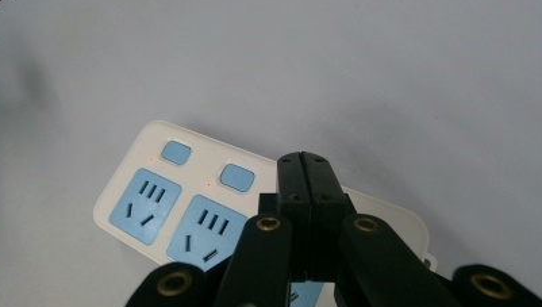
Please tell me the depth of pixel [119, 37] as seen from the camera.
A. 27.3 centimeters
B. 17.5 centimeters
A
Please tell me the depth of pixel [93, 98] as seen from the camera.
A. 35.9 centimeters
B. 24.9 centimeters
B
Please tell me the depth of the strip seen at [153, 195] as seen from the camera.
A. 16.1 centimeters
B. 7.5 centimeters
A
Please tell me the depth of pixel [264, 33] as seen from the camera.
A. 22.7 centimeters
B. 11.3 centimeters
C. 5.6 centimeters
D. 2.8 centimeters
A
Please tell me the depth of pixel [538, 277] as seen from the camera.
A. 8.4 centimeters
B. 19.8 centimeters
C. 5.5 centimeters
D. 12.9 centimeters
D
